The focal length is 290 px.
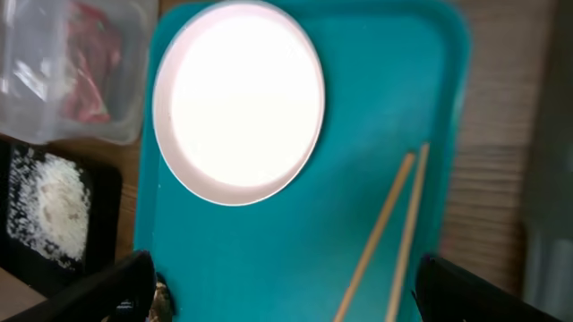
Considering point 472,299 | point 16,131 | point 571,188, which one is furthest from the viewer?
point 16,131

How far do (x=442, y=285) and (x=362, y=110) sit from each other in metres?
0.180

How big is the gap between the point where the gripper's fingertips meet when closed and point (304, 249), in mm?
179

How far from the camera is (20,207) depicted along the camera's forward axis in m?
0.453

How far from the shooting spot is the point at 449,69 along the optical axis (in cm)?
21.3

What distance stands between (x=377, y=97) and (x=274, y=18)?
115 millimetres

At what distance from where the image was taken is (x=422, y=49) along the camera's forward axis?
0.222 metres

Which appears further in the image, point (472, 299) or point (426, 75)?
point (426, 75)

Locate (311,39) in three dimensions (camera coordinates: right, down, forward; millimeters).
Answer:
(24, -106, 257)

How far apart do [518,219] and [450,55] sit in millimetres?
127

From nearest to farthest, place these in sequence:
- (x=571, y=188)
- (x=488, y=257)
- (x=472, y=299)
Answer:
(x=472, y=299) < (x=571, y=188) < (x=488, y=257)

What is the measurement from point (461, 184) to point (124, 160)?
360 mm

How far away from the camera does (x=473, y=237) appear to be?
21.5 cm

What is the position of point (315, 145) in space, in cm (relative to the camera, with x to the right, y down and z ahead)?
(2.8, -1.3, 25.8)

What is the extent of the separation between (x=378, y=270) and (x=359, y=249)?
0.86 inches

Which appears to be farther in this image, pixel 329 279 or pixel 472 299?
pixel 329 279

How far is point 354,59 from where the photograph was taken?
0.795 feet

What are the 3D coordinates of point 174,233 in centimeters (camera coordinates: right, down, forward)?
(-12.5, 8.3, 32.9)

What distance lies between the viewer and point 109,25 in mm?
300

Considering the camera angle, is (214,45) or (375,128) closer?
(375,128)

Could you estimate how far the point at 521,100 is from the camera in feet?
0.660

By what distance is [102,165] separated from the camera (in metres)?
0.367

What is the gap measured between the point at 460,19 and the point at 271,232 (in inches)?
9.01

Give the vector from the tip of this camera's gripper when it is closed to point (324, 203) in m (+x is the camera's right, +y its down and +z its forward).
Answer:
(0.036, 0.004, 0.163)

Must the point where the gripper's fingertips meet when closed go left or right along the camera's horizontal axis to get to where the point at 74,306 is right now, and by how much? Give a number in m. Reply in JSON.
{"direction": "left", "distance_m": 0.044}

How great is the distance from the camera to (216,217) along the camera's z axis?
30.5cm

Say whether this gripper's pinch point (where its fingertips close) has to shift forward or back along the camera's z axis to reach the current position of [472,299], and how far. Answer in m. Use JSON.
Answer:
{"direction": "back", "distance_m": 0.027}
